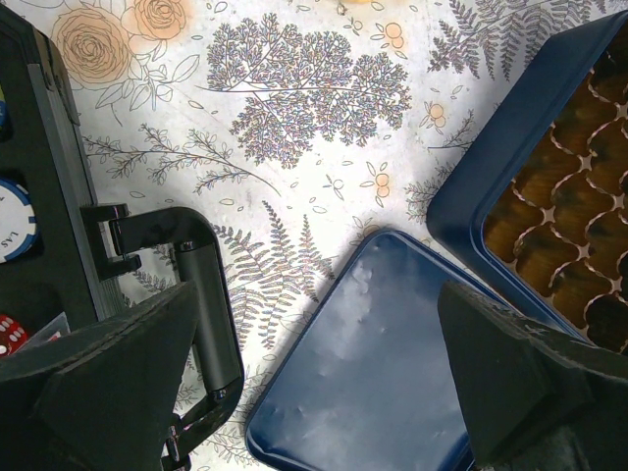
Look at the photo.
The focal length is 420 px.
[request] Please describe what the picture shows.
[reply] Two dark gripper fingers are positioned above a botanical-patterned surface holding a blue lid, a blue box with a brown moulded insert, and a black case with a handle containing a poker chip and a red die.
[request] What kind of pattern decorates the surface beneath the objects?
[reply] Flowers, ferns and leafy sprigs
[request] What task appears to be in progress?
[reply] Handling a box and its lid
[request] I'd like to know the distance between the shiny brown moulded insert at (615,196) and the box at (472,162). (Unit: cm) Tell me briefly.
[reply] I get 10.6 centimeters.
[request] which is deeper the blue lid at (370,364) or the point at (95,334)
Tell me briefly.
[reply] The blue lid at (370,364) is the more distant one.
